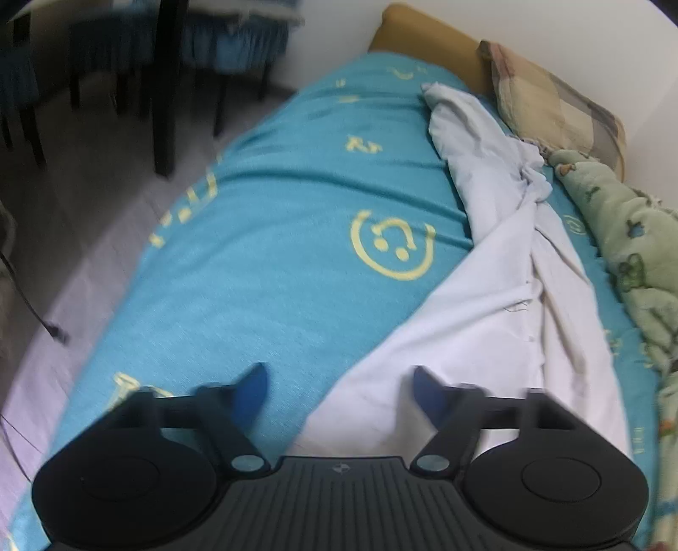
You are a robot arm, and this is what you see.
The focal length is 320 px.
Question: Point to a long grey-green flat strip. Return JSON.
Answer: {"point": null}

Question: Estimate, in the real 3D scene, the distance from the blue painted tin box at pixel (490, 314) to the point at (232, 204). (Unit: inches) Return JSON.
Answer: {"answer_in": null}

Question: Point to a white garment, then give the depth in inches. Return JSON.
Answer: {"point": [504, 296], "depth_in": 9.4}

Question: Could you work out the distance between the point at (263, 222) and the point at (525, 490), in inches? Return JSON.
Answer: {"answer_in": 9.0}

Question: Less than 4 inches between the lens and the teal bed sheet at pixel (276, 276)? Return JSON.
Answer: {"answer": false}

